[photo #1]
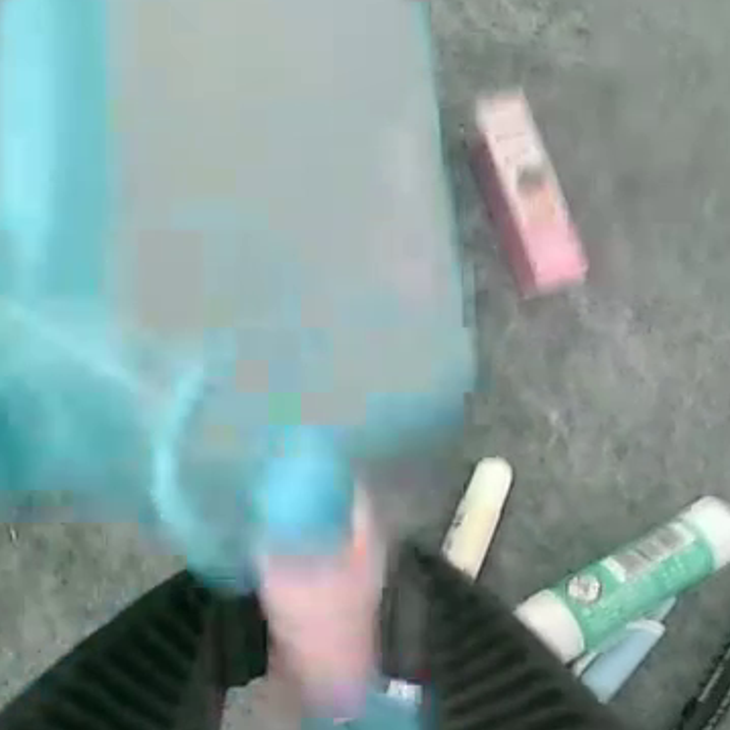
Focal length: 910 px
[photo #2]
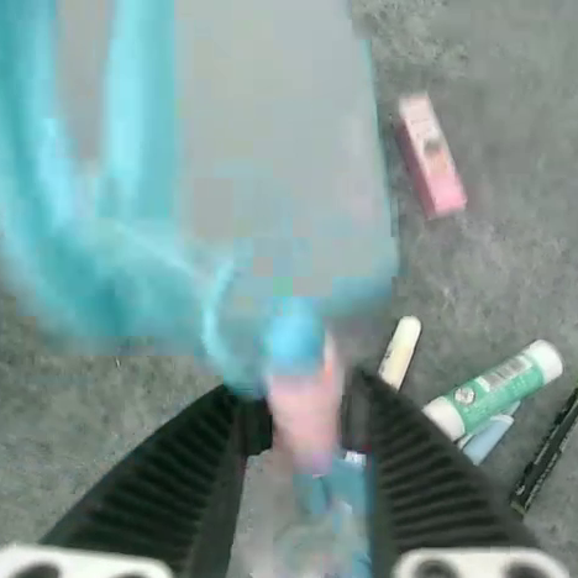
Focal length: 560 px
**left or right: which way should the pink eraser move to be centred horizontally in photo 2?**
left

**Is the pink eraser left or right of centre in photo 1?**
right

